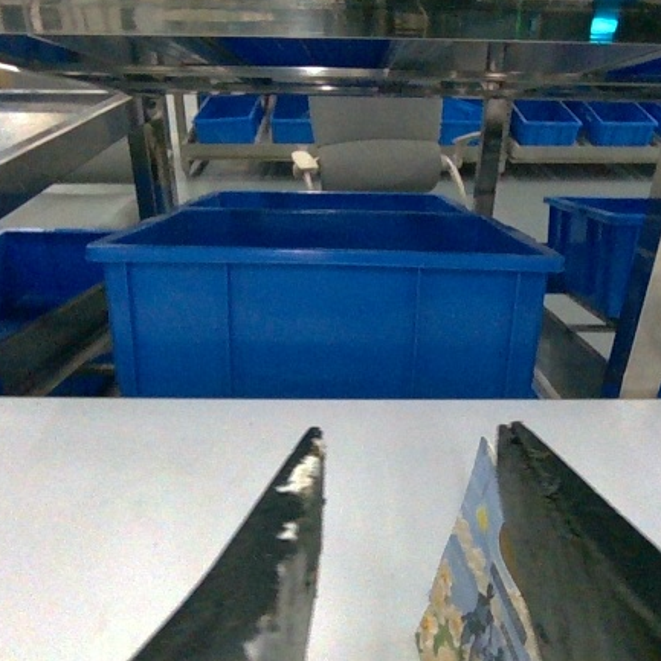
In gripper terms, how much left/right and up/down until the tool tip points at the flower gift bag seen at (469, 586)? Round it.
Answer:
5 cm to the right, 20 cm down
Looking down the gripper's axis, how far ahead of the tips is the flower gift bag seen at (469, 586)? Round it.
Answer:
about 12 cm
